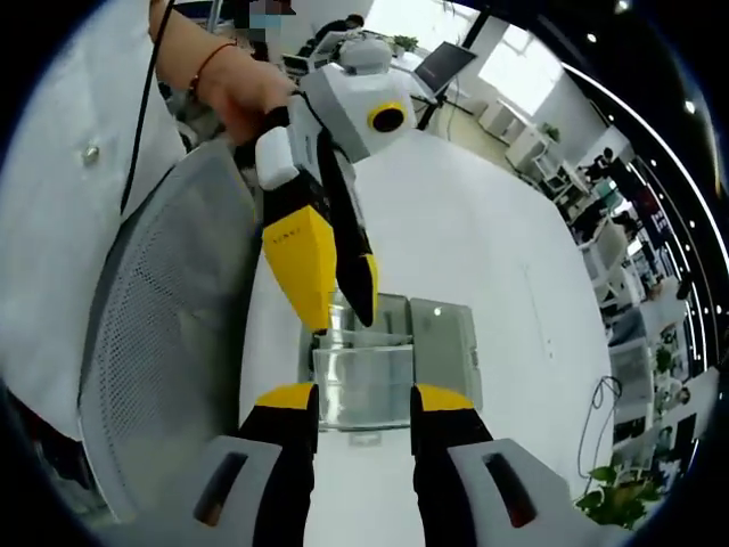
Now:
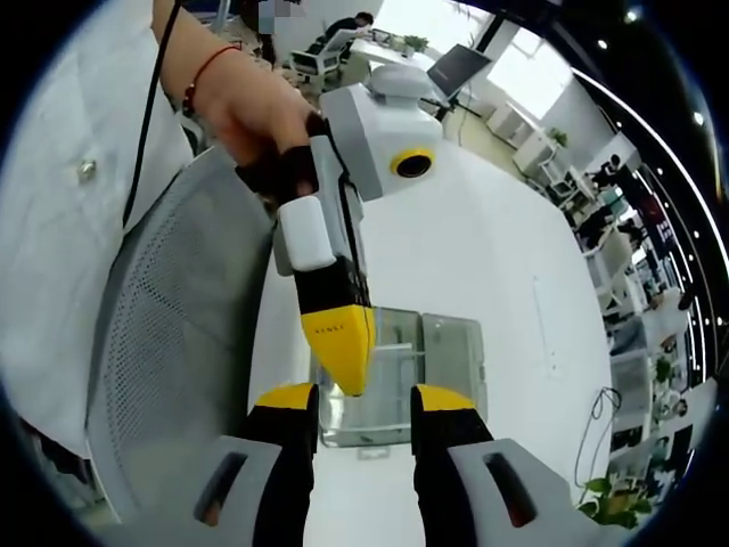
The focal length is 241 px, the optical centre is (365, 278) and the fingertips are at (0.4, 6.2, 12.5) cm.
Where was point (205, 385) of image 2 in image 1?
[199, 376]
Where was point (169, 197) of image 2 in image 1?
[163, 189]
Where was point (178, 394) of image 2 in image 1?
[172, 384]
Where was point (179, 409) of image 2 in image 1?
[173, 399]
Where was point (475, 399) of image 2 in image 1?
[469, 387]
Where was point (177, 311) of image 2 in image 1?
[172, 300]
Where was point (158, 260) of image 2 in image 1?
[155, 249]
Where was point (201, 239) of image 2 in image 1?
[194, 233]
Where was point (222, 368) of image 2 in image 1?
[216, 360]
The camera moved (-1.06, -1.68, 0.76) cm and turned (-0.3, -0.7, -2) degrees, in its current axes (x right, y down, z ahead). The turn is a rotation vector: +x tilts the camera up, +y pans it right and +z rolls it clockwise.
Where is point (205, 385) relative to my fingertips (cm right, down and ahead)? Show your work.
Match in image 1: (199, 376)
Lens distortion: too large to triangulate
Estimated depth ≈ 19.3 cm
Right of the camera ≈ -16.7 cm
Down from the camera ≈ 11.2 cm
Offset = (right, down, depth) − fingertips = (-16.7, 11.2, 19.3) − (0.4, 6.2, 12.5) = (-17.1, 5.0, 6.8) cm
Between the fingers? no
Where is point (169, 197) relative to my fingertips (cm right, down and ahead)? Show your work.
Match in image 1: (163, 189)
Lens distortion: too large to triangulate
Estimated depth ≈ 15.2 cm
Right of the camera ≈ -17.4 cm
Down from the camera ≈ -7.2 cm
Offset = (right, down, depth) − fingertips = (-17.4, -7.2, 15.2) − (0.4, 6.2, 12.5) = (-17.8, -13.4, 2.7) cm
Between the fingers? no
